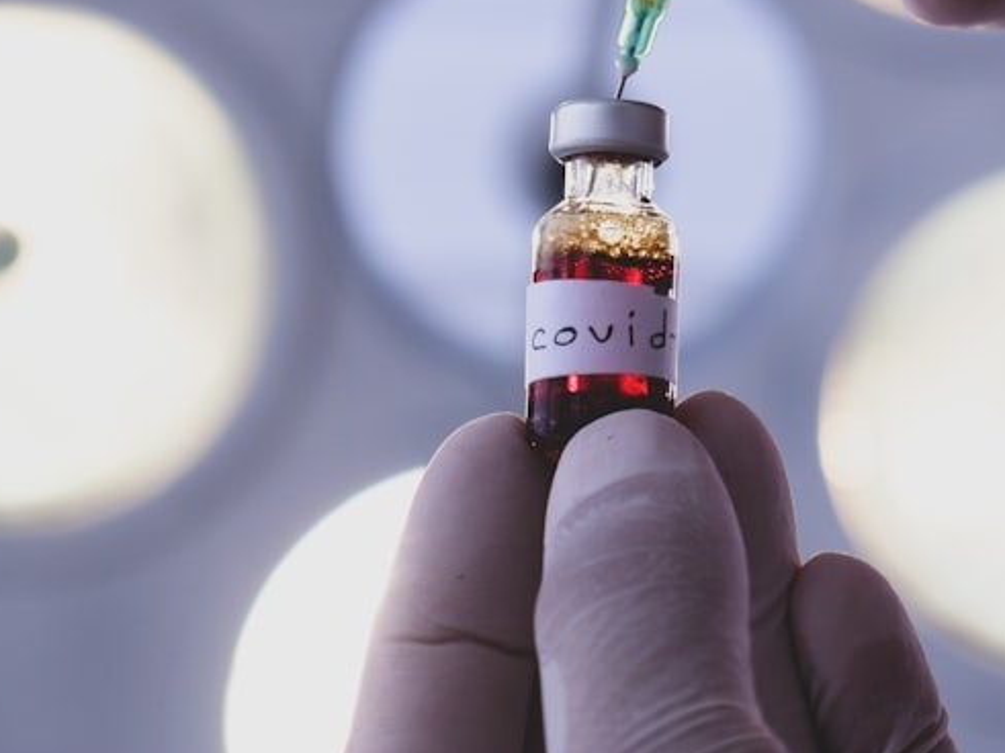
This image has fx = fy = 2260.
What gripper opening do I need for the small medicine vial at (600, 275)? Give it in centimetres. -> 1.5
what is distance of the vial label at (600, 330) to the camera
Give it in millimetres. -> 233
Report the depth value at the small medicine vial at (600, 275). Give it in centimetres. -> 23.3
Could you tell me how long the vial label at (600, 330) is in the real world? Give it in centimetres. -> 1.5
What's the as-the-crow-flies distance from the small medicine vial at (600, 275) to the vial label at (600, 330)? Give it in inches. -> 0.2
